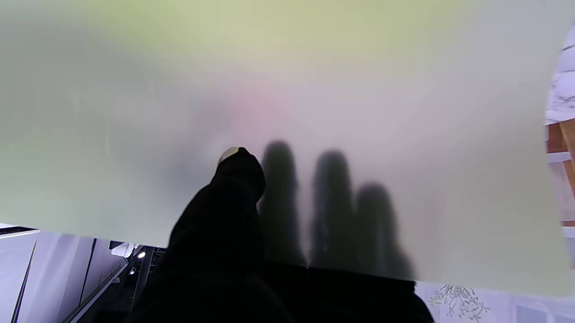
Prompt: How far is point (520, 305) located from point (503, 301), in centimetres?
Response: 2.2

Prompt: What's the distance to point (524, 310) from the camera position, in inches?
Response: 14.9

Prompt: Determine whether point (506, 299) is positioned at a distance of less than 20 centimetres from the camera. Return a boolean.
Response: false

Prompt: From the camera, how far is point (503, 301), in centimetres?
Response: 40.3

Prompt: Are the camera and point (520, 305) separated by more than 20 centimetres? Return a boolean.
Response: true

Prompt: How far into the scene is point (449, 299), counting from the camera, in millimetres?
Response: 472

